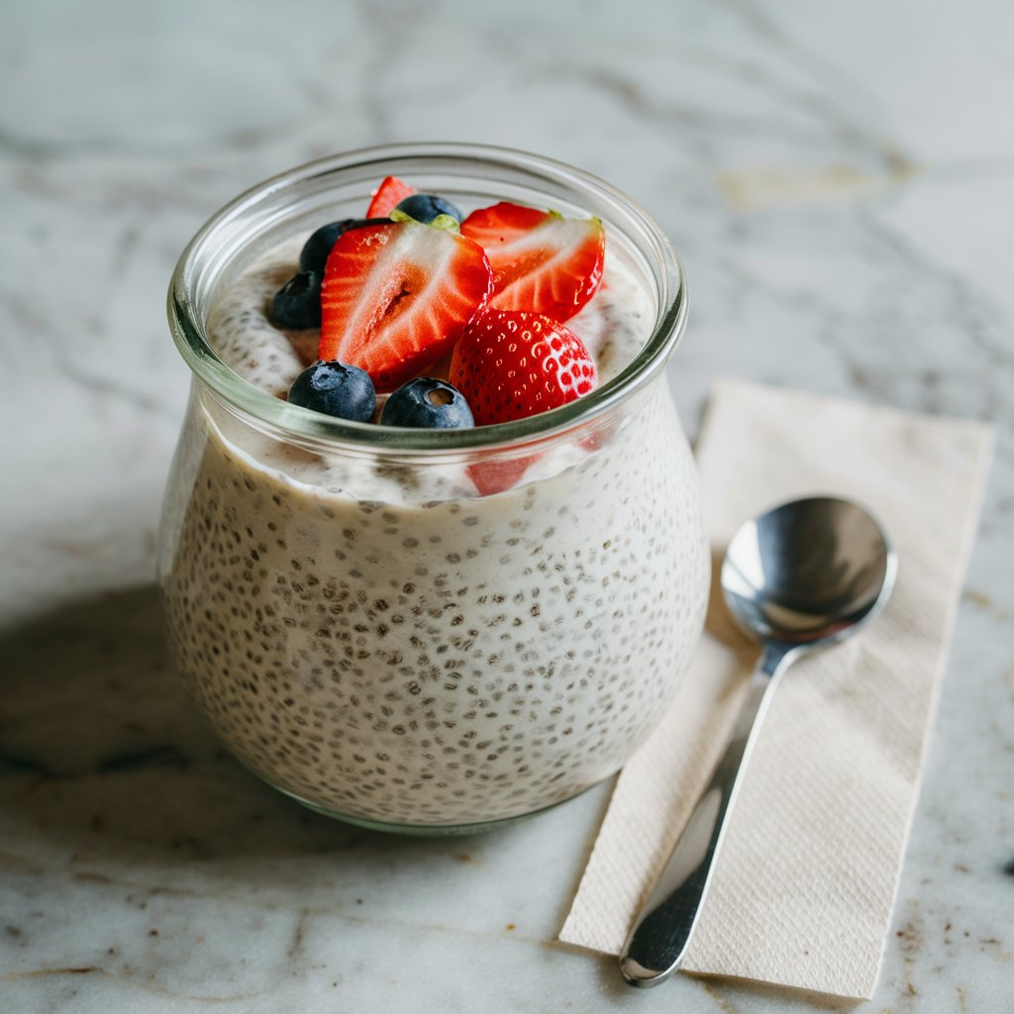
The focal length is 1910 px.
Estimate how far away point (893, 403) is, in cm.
45.2
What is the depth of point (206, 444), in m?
0.31
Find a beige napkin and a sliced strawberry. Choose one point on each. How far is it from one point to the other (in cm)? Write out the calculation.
Beige napkin: pixel (818, 710), depth ≈ 37.1 cm
Sliced strawberry: pixel (397, 297), depth ≈ 31.4 cm
Difference across the image ≈ 10.8 cm
Depth difference = 37.1 - 31.4 = 5.7 cm
Distance = √(difference across the image² + depth difference²) = √(10.8² + 5.7²) = 12.2 cm
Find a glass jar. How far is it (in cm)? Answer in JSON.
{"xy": [428, 546], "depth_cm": 29.4}
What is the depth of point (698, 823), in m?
0.34
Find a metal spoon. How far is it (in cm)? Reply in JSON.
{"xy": [790, 619], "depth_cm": 38.4}
